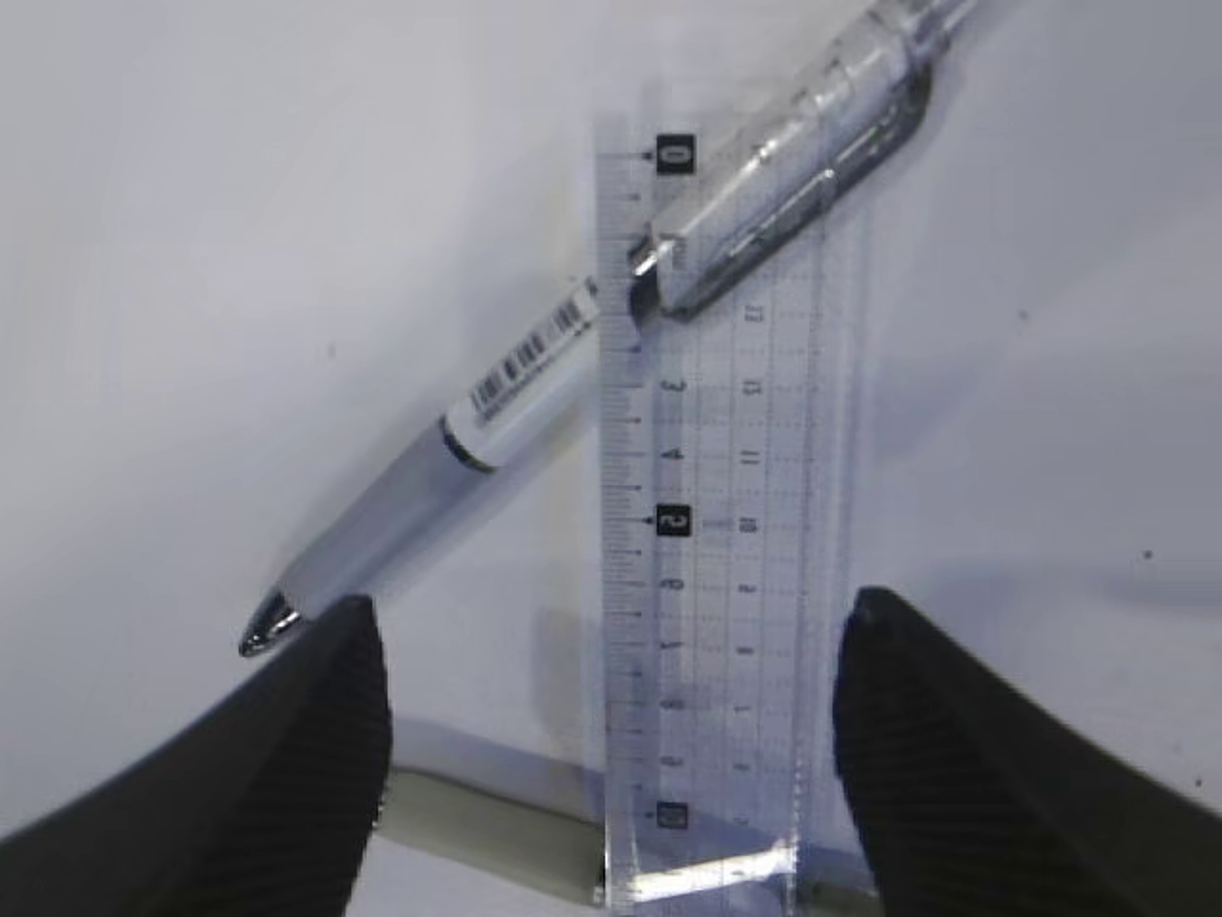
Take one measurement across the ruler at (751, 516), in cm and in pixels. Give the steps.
Actual size ≈ 3.7 cm
Endpoints: (604, 516), (846, 516)
Size in pixels = 846 - 604 = 242 px
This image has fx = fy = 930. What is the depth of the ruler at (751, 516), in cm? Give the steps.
Depth = focal length * actual size / size in pixels = 930 * 3.7 / 242 = 14.2 cm
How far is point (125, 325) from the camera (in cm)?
14.8
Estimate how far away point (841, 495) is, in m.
0.14
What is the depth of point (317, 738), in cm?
9.5
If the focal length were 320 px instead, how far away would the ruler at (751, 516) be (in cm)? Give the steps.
Depth = focal length * actual size / size in pixels = 320 * 3.7 / 242 = 4.9 cm
